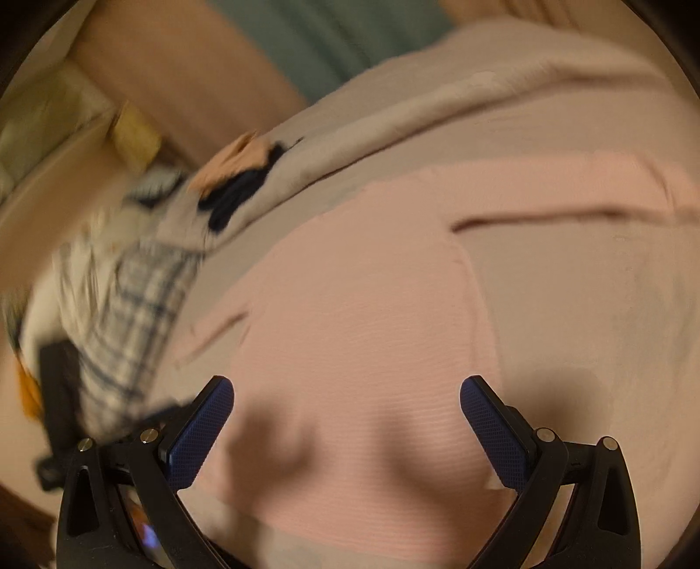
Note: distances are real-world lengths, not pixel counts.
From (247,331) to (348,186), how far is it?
0.909ft

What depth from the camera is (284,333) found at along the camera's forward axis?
29.3 cm

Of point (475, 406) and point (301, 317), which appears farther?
point (301, 317)

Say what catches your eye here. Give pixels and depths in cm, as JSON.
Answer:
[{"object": "plaid blanket", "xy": [127, 315], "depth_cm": 56.8}]

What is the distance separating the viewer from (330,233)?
33.8cm

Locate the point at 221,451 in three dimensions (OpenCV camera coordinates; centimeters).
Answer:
(-14.7, 17.3, 24.7)

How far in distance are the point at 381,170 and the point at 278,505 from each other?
0.45 metres

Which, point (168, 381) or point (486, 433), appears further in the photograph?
point (168, 381)

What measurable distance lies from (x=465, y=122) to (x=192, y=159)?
4.640ft

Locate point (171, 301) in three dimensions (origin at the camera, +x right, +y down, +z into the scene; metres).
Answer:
(-0.521, 0.004, 0.663)

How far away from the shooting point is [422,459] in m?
0.14

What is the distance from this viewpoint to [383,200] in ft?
1.02

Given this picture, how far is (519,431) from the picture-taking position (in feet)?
0.22

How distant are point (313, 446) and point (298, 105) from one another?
129.2 cm

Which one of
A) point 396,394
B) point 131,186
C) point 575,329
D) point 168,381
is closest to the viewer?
point 575,329

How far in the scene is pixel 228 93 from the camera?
890 mm

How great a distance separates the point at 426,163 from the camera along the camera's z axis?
0.33m

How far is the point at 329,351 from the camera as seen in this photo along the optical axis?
0.24 meters
